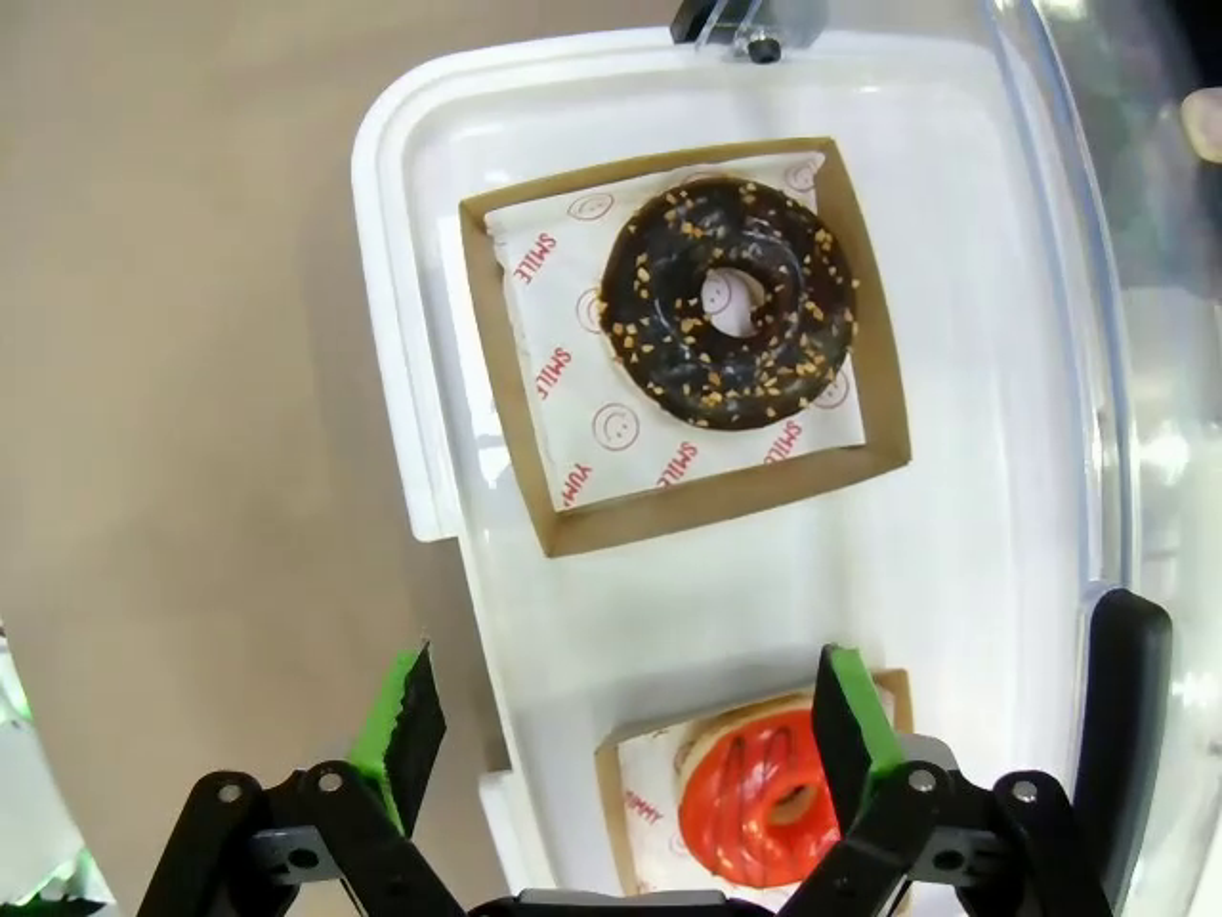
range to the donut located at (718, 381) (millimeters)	230
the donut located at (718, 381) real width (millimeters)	90
